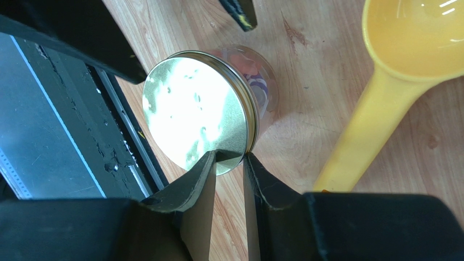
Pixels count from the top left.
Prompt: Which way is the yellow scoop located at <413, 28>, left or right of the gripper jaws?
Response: right

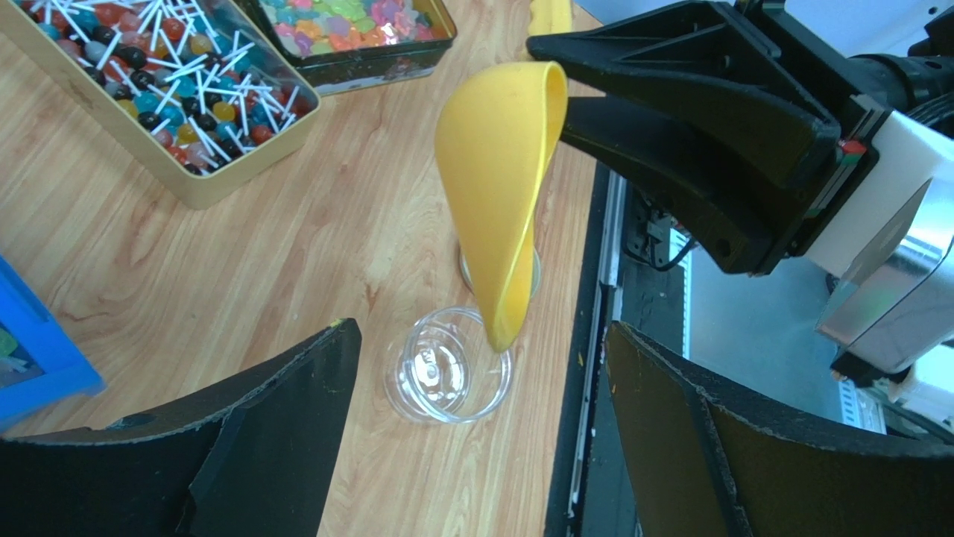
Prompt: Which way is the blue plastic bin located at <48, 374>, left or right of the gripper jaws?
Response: left

